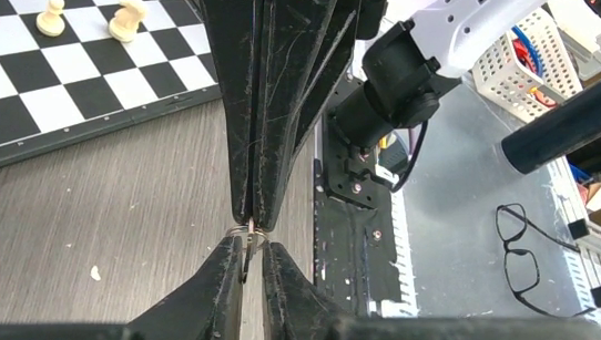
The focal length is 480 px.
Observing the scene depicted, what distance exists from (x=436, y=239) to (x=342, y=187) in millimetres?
147

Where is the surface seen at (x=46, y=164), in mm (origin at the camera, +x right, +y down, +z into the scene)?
(-192, -4, 346)

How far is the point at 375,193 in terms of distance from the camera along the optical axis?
0.552 m

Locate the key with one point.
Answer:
(250, 240)

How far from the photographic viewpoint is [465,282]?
571mm

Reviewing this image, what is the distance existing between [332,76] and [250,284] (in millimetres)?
263

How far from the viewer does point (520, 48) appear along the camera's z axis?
3.361 feet

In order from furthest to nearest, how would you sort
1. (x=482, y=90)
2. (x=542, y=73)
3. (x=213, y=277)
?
(x=542, y=73), (x=482, y=90), (x=213, y=277)

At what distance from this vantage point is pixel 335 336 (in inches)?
1.51

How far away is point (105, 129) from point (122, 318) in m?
0.148

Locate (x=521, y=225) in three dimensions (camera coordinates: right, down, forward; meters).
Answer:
(0.317, 0.081, 0.716)

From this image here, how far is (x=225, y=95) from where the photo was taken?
0.140 m

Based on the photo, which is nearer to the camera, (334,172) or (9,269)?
(9,269)

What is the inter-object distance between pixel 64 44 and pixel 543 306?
0.638 metres

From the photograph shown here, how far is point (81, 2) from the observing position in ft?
1.370

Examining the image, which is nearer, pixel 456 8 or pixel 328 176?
pixel 456 8

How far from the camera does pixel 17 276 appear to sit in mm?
296

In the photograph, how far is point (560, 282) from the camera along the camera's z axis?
0.699 metres
